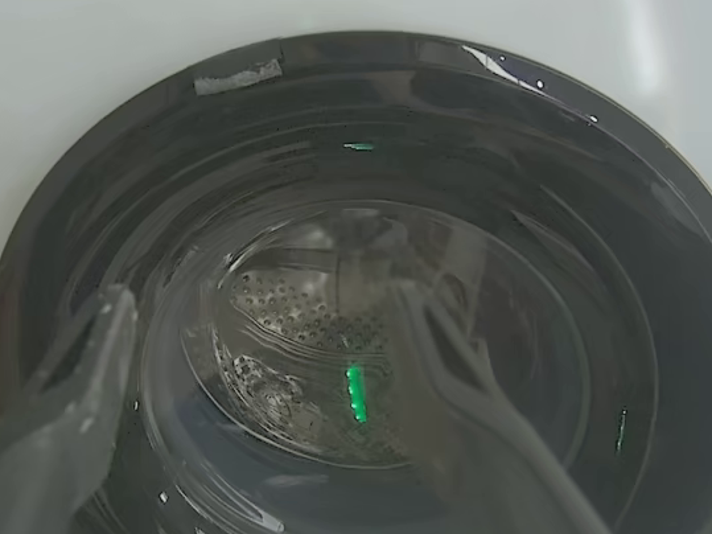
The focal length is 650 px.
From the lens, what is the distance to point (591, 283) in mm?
404

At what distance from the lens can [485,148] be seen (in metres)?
0.357

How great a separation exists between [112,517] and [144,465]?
0.050 m

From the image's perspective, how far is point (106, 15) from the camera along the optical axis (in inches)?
14.25

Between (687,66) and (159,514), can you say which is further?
(159,514)

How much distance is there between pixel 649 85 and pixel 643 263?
0.326ft

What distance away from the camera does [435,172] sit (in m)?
0.369

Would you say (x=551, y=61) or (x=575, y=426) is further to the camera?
(x=575, y=426)

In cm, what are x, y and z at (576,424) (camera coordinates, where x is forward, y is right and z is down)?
(45.4, 14.7, 10.6)

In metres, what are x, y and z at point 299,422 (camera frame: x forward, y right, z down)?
(0.516, -0.046, 0.124)

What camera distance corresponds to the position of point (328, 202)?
38.9cm

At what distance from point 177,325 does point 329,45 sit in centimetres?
21.8

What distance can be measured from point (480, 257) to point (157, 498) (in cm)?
29.9

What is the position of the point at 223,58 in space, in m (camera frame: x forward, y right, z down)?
(0.357, -0.074, -0.117)

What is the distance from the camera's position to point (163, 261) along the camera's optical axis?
411 mm

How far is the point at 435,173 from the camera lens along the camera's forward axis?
36.9 cm

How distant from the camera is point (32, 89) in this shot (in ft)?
1.246

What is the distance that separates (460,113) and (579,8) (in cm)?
8.5

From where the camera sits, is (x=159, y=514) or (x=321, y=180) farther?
(x=159, y=514)

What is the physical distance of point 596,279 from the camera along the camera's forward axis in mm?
402

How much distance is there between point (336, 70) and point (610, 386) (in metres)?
0.266
